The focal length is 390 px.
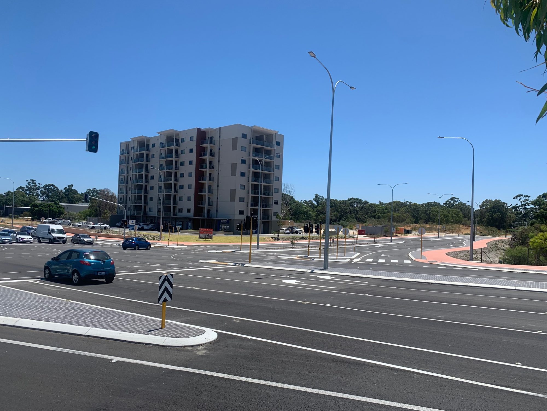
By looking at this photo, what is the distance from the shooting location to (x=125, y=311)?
11.8 m

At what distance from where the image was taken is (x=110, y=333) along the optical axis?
353 inches

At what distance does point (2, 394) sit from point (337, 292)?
42.2ft

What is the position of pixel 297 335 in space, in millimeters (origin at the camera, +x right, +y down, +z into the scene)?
(593, 3151, 9445)

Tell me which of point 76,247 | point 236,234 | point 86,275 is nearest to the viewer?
point 86,275

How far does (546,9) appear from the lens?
13.4 feet

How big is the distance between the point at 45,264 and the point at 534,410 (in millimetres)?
19126

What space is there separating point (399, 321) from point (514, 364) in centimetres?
385

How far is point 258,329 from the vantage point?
9.99 meters

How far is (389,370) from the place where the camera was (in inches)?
282

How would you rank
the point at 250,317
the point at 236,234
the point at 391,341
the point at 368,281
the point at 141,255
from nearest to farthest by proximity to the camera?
1. the point at 391,341
2. the point at 250,317
3. the point at 368,281
4. the point at 141,255
5. the point at 236,234

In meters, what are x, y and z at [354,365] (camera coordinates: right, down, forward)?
(1.55, 3.04, 7.42)

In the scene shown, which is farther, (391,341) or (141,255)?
(141,255)

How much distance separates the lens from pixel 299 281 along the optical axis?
790 inches

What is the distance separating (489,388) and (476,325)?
5.25m

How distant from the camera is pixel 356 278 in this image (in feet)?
72.9

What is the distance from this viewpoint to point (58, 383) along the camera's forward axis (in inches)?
243

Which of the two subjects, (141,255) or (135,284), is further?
(141,255)

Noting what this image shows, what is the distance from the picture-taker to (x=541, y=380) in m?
6.85

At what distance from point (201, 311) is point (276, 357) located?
4.82 m

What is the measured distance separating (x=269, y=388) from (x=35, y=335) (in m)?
6.08

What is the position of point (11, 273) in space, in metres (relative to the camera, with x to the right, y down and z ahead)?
(-13.46, 3.49, 20.02)

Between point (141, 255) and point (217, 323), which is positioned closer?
point (217, 323)
